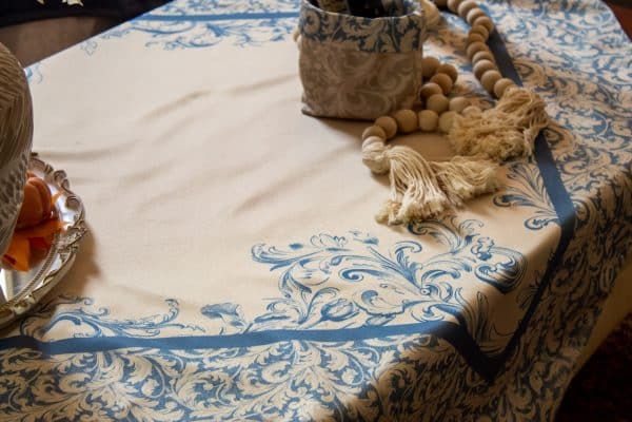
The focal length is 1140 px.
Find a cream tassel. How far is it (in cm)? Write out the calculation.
Position in the image: (425, 180)
Endpoints: (364, 164), (495, 187)
Size in pixels = sqrt((495 - 364)^2 + (187 - 164)^2) = 133 px
Actual size: about 12.0 cm
Depth = focal length * actual size / size in pixels = 1140 * 12.0 / 133 = 102.9 cm
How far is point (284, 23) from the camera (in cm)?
131.8
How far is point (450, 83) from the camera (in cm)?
116.3
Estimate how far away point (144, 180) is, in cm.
103.8
